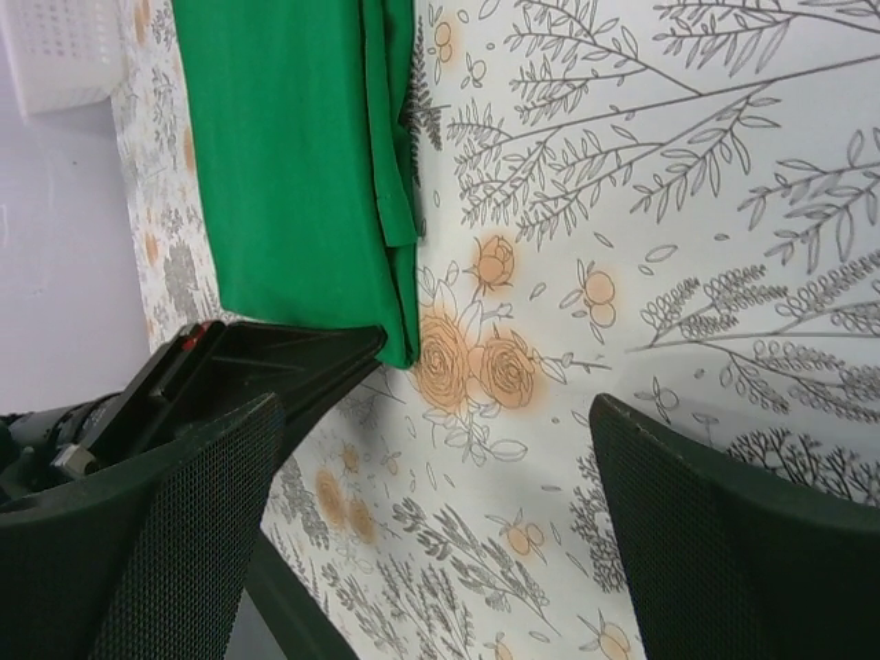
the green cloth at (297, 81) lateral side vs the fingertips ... left
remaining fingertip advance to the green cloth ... 16cm
